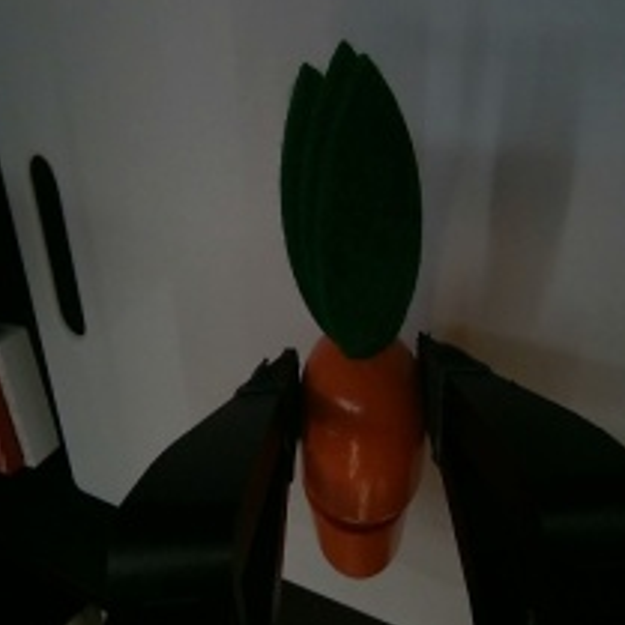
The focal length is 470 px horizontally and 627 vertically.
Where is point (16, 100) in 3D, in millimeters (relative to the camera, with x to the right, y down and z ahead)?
(-145, -78, 235)

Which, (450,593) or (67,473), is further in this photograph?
(67,473)

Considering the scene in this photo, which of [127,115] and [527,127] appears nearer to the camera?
[527,127]

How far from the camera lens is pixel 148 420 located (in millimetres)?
265

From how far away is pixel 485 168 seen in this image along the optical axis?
0.474 ft

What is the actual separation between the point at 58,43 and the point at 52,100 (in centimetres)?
2.1

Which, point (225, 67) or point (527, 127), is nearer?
point (527, 127)

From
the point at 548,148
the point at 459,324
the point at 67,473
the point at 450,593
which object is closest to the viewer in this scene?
the point at 548,148

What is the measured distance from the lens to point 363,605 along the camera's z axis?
230 mm

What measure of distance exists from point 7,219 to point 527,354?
27.1 cm

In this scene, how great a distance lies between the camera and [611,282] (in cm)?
13.7

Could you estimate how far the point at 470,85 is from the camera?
14.0 cm

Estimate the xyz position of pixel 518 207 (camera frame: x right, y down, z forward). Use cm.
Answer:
(6.5, -2.5, 14.3)

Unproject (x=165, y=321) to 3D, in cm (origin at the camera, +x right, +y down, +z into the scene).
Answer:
(-7.1, 0.3, 23.4)

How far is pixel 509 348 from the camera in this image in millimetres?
158

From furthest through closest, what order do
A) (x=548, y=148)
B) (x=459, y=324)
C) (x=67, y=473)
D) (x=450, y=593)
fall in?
1. (x=67, y=473)
2. (x=450, y=593)
3. (x=459, y=324)
4. (x=548, y=148)

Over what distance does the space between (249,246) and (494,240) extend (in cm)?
9.7

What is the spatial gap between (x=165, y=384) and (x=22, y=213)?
0.348 ft

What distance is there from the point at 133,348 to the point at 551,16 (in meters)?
0.22

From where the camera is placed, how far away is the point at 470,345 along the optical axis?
164 millimetres

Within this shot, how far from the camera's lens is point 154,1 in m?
0.18

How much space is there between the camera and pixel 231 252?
0.663ft

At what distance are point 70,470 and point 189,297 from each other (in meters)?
0.17
